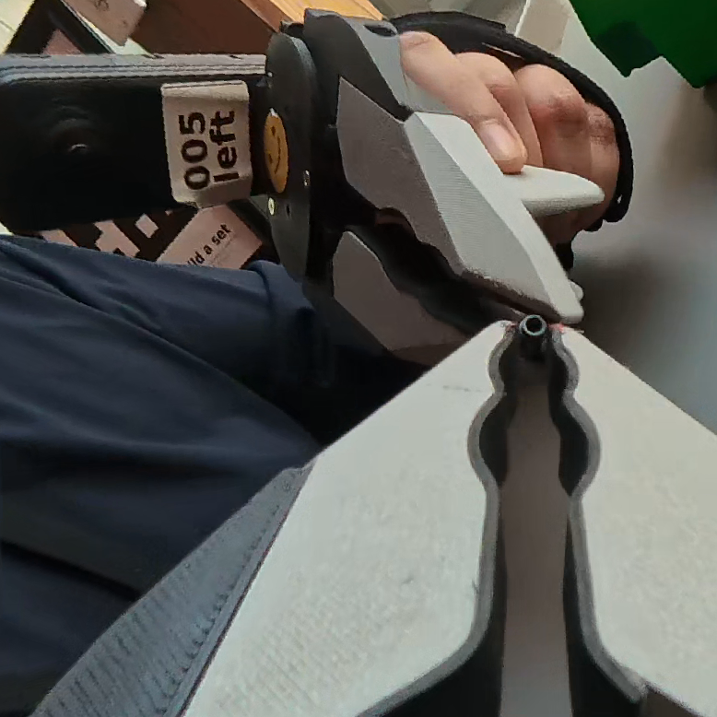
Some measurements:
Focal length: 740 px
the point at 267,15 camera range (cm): 92
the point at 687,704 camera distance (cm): 6
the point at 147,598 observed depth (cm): 8
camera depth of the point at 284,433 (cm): 49
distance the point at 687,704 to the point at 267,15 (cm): 97
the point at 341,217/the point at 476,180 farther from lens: point at 341,217
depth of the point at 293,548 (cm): 9
